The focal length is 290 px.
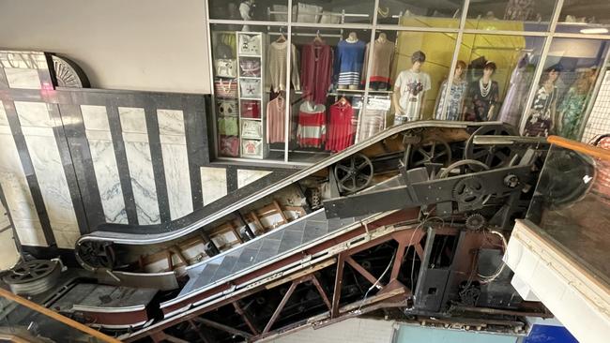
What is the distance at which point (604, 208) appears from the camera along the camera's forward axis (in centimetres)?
203

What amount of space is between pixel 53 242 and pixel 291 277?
14.5 feet

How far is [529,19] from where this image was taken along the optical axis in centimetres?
348

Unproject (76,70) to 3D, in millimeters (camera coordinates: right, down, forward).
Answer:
(-3050, -1347, 3912)

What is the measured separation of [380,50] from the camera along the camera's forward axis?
3.69 m

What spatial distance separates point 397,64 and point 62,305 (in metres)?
5.58

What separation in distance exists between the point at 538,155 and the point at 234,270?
3208 millimetres

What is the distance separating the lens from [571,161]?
2188mm

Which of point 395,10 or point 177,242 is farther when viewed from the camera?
point 177,242

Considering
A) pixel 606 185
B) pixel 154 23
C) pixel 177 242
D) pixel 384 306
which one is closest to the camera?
pixel 606 185

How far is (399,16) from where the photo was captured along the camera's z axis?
3.59 m

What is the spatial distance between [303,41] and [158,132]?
233cm

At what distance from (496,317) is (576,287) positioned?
1480 mm

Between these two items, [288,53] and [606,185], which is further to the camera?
[288,53]

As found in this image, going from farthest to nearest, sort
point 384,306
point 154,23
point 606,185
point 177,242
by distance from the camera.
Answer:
point 177,242 > point 154,23 > point 384,306 > point 606,185

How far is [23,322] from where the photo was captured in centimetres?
310

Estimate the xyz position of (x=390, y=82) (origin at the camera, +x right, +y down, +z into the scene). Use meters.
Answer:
(1.12, -1.17, 3.81)

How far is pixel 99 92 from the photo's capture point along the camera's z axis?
12.9 ft

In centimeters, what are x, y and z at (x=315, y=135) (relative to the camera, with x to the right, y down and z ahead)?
(15, -51, 414)

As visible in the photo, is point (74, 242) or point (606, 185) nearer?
point (606, 185)

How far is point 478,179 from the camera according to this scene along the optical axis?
2.37m

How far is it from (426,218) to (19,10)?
5.62m

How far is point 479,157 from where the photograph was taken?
286 centimetres
